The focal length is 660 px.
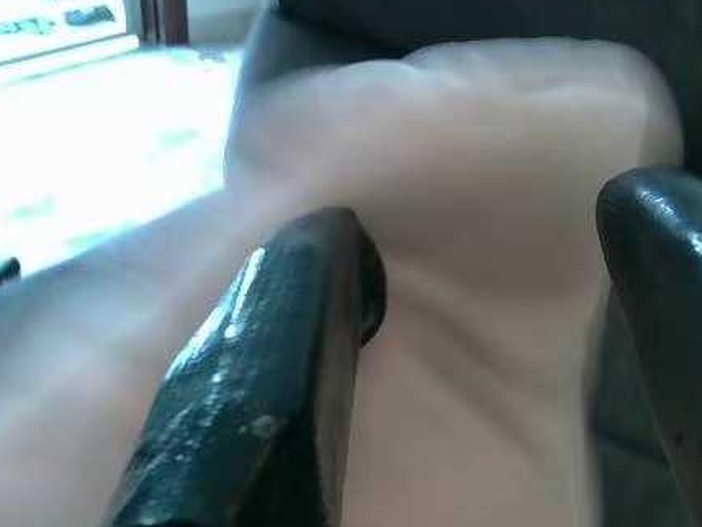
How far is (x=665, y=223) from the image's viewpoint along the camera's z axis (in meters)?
0.08

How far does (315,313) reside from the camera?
0.07 meters

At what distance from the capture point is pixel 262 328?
0.06 m

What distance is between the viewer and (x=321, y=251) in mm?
77

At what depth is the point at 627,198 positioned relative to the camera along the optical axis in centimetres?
8.8

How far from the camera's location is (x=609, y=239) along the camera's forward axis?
9.3cm

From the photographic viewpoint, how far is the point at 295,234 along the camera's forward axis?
0.08m
